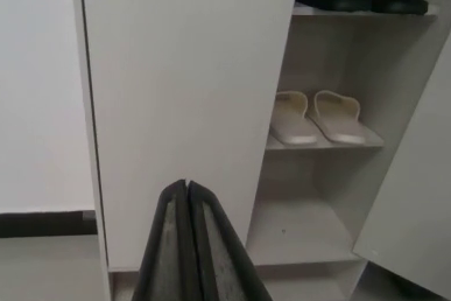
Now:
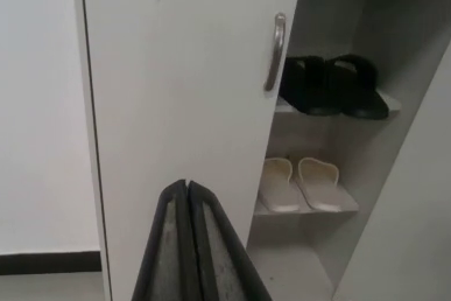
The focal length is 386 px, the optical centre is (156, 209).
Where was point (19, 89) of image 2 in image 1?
[2, 13]
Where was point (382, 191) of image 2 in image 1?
[414, 112]
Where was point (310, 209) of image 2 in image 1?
[329, 143]
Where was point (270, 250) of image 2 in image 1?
[280, 204]
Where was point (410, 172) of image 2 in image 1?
[449, 82]
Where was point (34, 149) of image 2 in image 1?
[20, 87]
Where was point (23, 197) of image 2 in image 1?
[10, 145]
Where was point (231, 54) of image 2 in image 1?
out of view
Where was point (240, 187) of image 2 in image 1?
[253, 98]
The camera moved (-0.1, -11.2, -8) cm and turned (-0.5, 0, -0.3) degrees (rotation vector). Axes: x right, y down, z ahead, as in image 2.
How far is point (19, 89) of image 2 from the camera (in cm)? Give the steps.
Same point in image 1: (2, 13)
Lens distortion: small
With the camera's turn undone = (2, 13) rotated by (0.5, 0, 0.3) degrees = (2, 8)
Parallax in y = 8 - 89 = -81 px
Pixels from centre = 8 - 209 = -201 px
Depth = (focal length · move down - pixels from centre · move ahead) / parallax = (386 · (-11.2) - (-201) · (-8)) / (-81) = (-4323.2 - 1608) / (-81) = -5931.2 / (-81) = 73.2 cm
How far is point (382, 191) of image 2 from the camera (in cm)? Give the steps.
Same point in image 1: (414, 112)
Lens distortion: small
With the camera's turn undone = (414, 112) rotated by (0.5, 0, 0.3) degrees = (415, 110)
Parallax in y = 110 - 191 = -81 px
Pixels from centre = 110 - 209 = -99 px
Depth = (focal length · move down - pixels from centre · move ahead) / parallax = (386 · (-11.2) - (-99) · (-8)) / (-81) = (-4323.2 - 792) / (-81) = -5115.2 / (-81) = 63.2 cm
